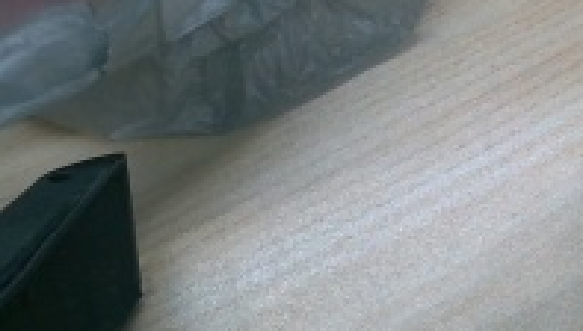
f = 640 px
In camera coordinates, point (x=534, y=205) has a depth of 4.3 in.
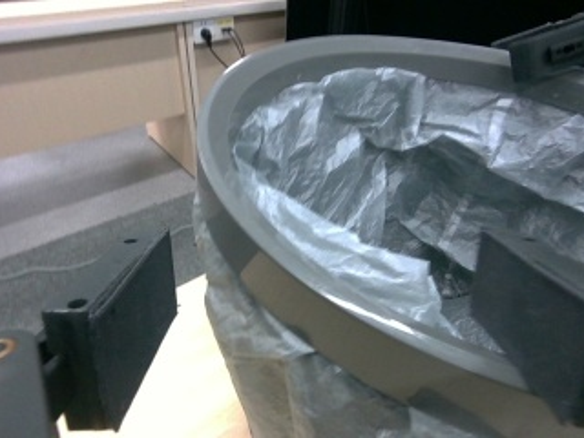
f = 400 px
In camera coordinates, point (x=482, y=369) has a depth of 3.1 in.
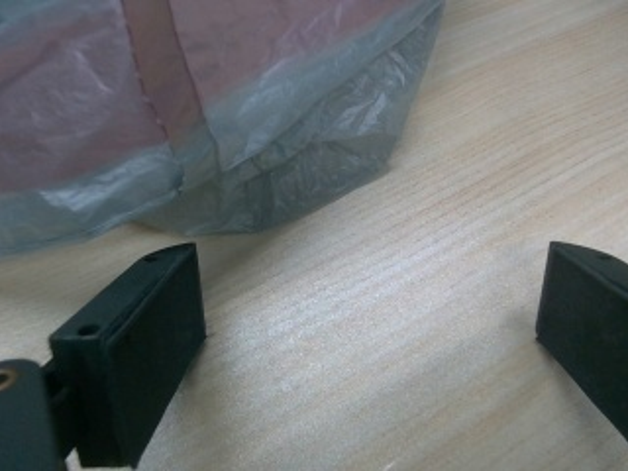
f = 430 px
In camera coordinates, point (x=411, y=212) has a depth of 4.8 in.
